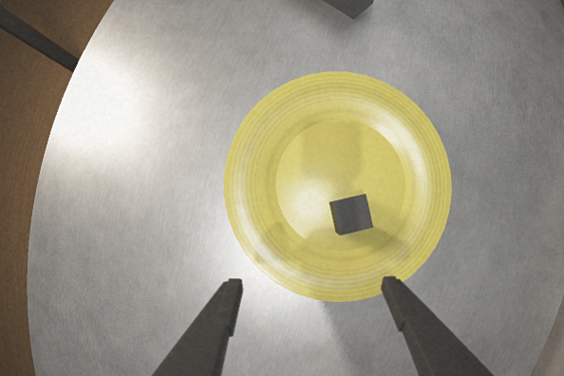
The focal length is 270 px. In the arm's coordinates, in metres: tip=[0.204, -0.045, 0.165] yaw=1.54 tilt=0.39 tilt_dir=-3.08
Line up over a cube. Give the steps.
Cube: at (350, 215)
Where the gripper would land: (307, 248)
Error right in the picture ≈ 0.033 m
Error up in the picture ≈ 0.030 m
Picture right, in the arm's axes = (cos(yaw), sin(yaw)) = (cos(1.54), sin(1.54)) = (0.031, 1.000)
Picture up, in the arm's axes = (-sin(yaw), cos(yaw)) = (-1.000, 0.031)
Move = error right × picture right + error up × picture up = 0.033 × (0.031, 1.000) + 0.030 × (-1.000, 0.031) = (-0.029, 0.034) m
Goal = tip + move = (0.204, -0.045) + (-0.029, 0.034) = (0.175, -0.011) m
Distance to move = √((-0.029)² + 0.034²) = 0.045 m
Lined up before moving (within 0.02 m)? 0.045 ≥ 0.02, so no
